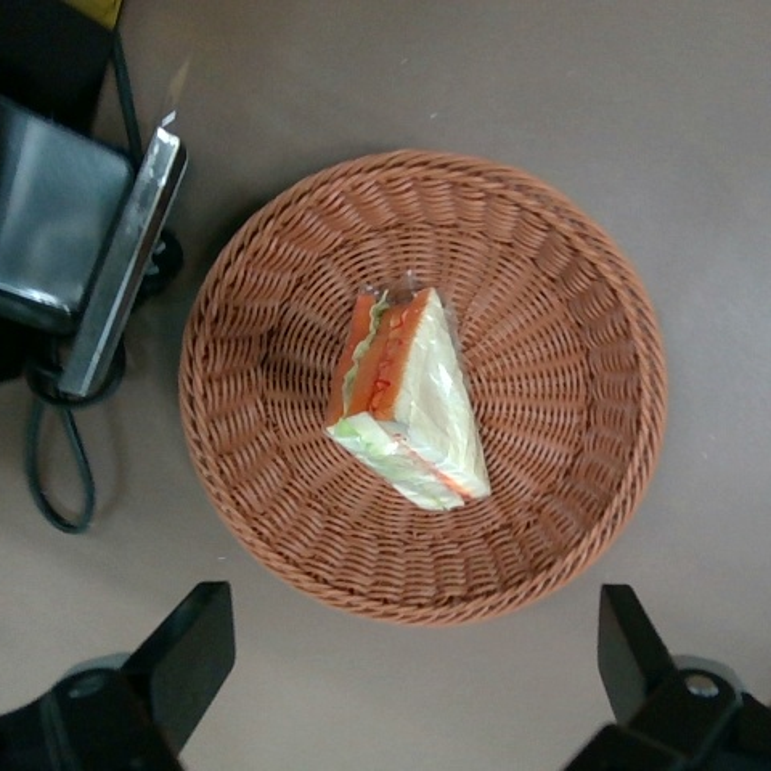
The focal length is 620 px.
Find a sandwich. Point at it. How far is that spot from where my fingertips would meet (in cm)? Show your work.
Where the fingertips would meet: at (420, 593), depth ≈ 16.3 cm
Sandwich: at (400, 413), depth ≈ 29.3 cm
Ahead = object depth - fingertip depth = 29.3 - 16.3 = 13.0 cm
Right of the fingertips ≈ -1.9 cm
Down from the fingertips ≈ -4.3 cm
Straight-line distance = √(ahead² + right² + down²) = √(13.0² + (-1.9)² + (-4.3)²) = 13.8 cm
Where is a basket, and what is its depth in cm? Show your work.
Position in the image: (564, 365)
Edges: (180, 387), (664, 387)
Apparent size = 664 - 180 = 484 px
Real size ≈ 28.7 cm
Distance from the camera = focal length · real size / apparent size = 620 · 28.7 / 484 = 36.8 cm
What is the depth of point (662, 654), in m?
0.115
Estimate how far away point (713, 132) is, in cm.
38.9
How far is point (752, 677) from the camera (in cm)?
48.2
